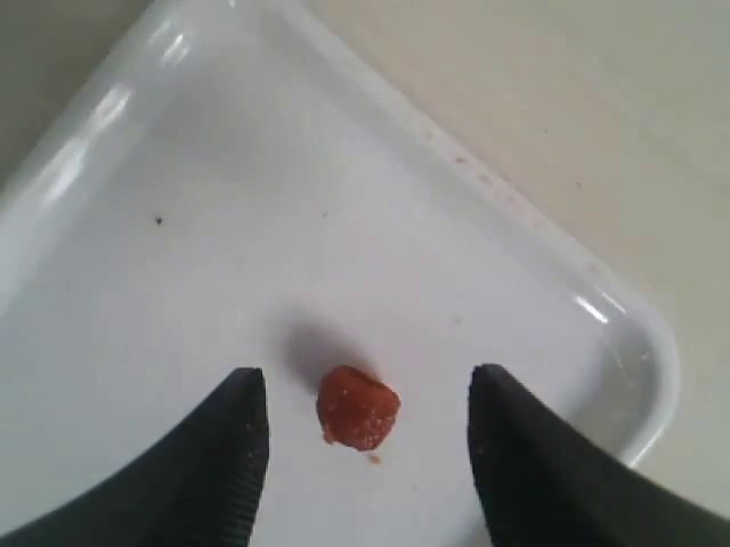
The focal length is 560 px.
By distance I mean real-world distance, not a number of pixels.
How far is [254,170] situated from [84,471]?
11.2 cm

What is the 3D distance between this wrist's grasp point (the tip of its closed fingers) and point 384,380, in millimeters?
58

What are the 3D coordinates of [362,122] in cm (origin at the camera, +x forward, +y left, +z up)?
(17.5, 0.0, 4.0)

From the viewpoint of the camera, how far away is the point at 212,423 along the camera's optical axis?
91mm

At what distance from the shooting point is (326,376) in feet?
0.554

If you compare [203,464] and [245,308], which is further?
[245,308]

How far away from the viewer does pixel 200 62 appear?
0.584 ft

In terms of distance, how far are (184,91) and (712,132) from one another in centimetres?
16.4

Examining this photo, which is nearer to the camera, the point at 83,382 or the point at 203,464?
the point at 203,464

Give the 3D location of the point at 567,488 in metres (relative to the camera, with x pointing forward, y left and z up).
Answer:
(0.073, -0.026, -0.030)

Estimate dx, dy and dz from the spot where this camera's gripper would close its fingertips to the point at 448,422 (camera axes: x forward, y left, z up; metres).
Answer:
(0.057, -0.025, -0.020)

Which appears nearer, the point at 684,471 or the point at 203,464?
the point at 203,464

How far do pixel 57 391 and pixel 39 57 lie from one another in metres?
0.108

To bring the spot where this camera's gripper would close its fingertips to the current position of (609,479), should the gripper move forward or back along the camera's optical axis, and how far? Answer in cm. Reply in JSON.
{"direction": "back", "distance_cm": 4.5}

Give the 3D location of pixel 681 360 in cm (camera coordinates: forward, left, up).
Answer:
(17.4, -9.8, -3.4)

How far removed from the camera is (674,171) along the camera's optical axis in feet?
0.572

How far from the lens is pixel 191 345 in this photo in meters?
0.181

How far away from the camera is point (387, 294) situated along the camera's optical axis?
17.7 cm

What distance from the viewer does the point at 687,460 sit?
0.174 meters

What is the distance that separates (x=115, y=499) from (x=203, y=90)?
0.137 m

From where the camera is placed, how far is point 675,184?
17.4 centimetres

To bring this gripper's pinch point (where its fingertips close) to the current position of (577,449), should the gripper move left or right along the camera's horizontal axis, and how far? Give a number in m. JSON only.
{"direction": "right", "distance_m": 0.030}

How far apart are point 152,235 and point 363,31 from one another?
0.093 m

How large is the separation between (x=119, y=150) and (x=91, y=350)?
0.065 metres

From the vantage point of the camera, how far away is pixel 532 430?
8.9 centimetres
